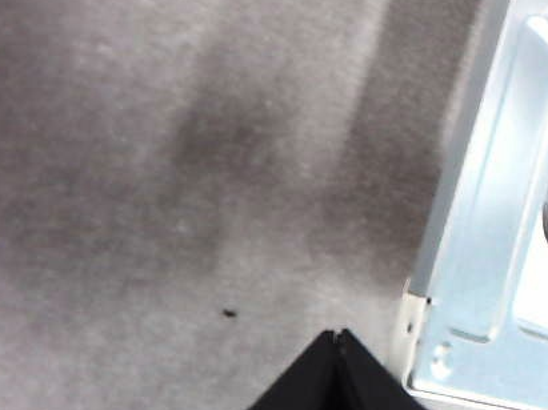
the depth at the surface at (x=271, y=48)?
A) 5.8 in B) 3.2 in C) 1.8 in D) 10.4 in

A

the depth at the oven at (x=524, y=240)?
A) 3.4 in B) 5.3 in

B

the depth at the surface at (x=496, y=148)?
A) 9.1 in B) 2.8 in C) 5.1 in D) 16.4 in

C

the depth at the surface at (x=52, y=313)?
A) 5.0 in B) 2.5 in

A

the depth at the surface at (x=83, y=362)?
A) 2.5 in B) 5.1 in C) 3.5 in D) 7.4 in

B

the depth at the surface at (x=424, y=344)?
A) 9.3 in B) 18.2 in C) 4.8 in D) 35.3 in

C

